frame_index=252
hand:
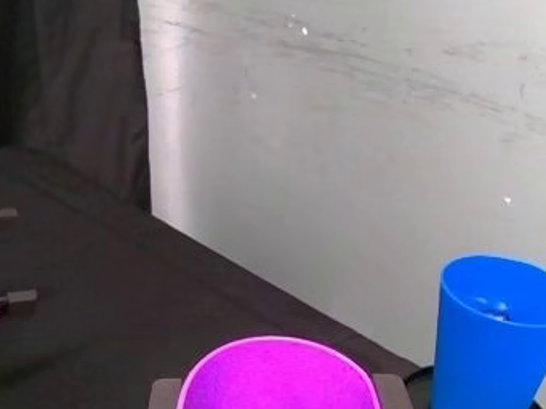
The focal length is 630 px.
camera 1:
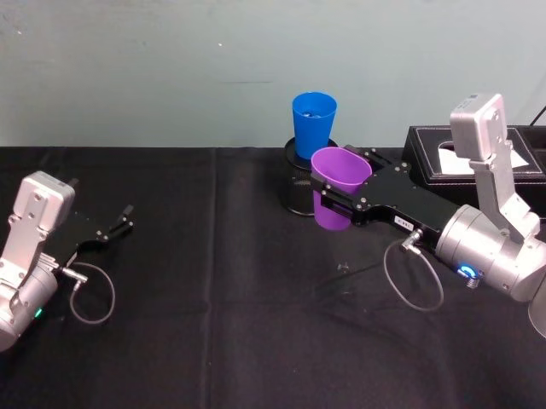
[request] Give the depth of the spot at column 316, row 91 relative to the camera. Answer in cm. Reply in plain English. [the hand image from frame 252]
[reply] The camera sees the spot at column 316, row 91 at a depth of 89.6 cm.
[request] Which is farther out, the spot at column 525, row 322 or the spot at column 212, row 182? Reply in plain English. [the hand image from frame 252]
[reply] Of the spot at column 525, row 322 and the spot at column 212, row 182, the one with the larger depth is the spot at column 212, row 182.
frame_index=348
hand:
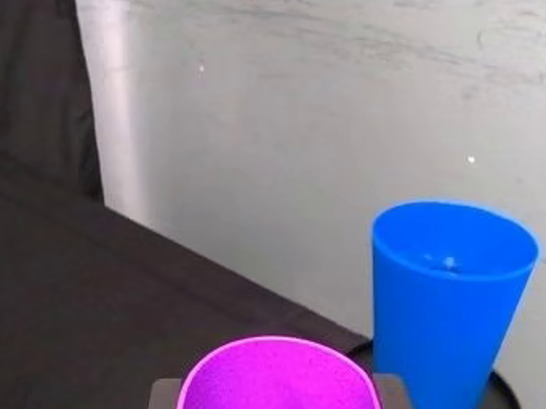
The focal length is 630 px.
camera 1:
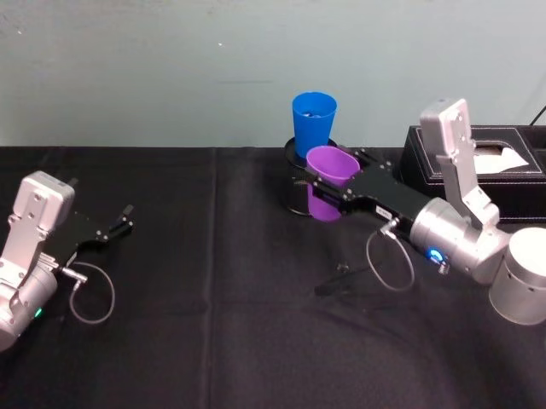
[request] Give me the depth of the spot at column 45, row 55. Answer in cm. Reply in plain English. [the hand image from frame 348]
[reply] The spot at column 45, row 55 sits 91.0 cm from the camera.
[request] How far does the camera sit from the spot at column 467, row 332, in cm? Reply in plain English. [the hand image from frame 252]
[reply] From the look of it, the spot at column 467, row 332 is 29.8 cm from the camera.
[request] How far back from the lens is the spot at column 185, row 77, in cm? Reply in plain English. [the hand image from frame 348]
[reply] Along the camera's viewing axis, the spot at column 185, row 77 is 93.8 cm out.
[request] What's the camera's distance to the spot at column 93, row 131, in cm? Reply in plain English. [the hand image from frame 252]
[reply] From where the picture was taken, the spot at column 93, row 131 is about 100.5 cm away.
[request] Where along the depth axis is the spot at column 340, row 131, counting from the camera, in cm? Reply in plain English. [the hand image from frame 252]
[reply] Seen from the camera, the spot at column 340, row 131 lies at a depth of 88.8 cm.
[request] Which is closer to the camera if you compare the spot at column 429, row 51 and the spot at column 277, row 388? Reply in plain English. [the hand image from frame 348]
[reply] In the depth comparison of the spot at column 429, row 51 and the spot at column 277, row 388, the closer one is the spot at column 277, row 388.
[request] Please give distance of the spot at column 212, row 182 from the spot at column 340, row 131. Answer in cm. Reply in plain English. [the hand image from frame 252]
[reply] Taking depth into account, the spot at column 212, row 182 and the spot at column 340, row 131 are 30.6 cm apart.
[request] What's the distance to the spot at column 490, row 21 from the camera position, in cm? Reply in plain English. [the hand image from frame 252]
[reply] Relative to the camera, the spot at column 490, row 21 sits at a depth of 70.8 cm.
